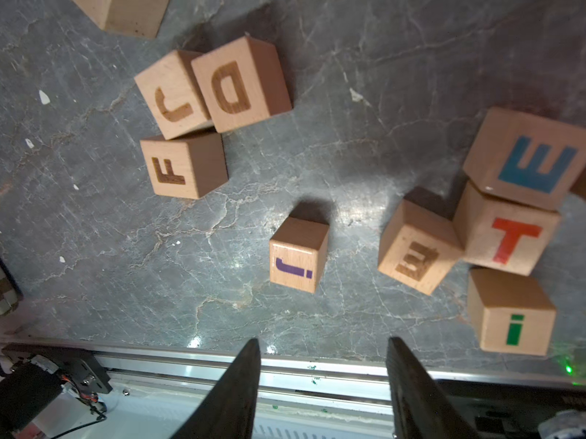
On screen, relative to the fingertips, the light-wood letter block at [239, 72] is higher.
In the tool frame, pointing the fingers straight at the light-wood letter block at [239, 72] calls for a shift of 1.4 in left and 3.6 in up.
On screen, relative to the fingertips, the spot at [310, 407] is lower.
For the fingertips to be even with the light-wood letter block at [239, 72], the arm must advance 2.2 in.
